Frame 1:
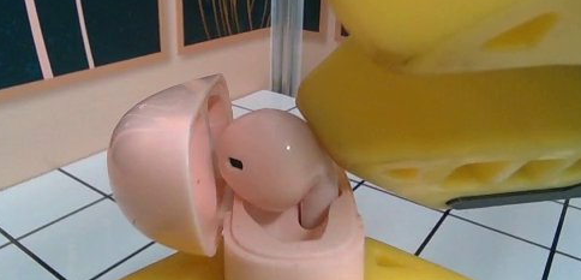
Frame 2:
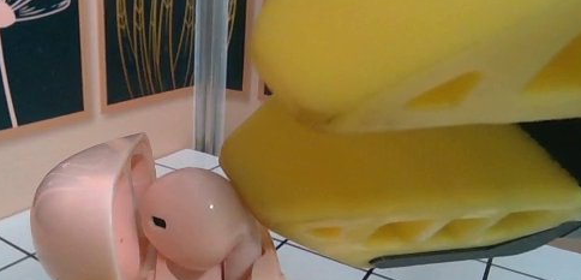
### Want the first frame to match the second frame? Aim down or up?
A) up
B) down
A)

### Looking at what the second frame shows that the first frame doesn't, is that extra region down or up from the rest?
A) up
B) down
A)

